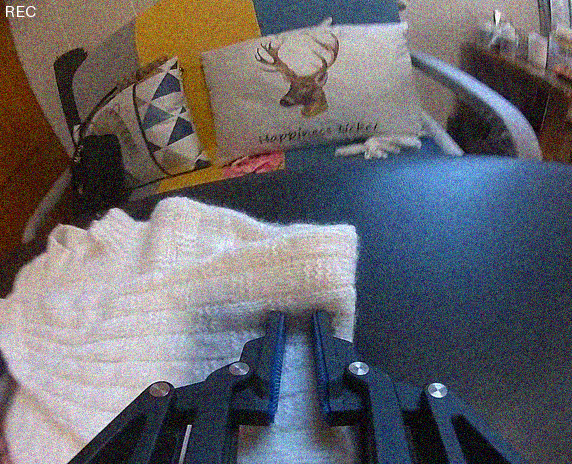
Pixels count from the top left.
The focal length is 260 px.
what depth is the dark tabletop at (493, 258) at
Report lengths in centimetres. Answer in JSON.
{"answer_cm": 12.3}

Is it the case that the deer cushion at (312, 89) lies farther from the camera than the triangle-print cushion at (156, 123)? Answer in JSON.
{"answer": false}

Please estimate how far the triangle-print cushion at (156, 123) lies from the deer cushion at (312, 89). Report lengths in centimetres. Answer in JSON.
{"answer_cm": 40.2}

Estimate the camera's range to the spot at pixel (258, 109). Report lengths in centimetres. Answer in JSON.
{"answer_cm": 53.7}

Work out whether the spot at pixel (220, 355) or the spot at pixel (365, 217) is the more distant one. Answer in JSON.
{"answer": "spot at pixel (365, 217)"}

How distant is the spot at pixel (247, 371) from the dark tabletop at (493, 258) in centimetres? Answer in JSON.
{"answer_cm": 15.2}

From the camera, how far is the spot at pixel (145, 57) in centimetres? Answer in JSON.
{"answer_cm": 56.5}

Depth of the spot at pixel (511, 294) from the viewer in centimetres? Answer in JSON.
{"answer_cm": 10.5}

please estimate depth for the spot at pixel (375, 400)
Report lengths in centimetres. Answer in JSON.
{"answer_cm": 5.8}

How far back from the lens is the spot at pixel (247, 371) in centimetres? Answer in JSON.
{"answer_cm": 7.4}

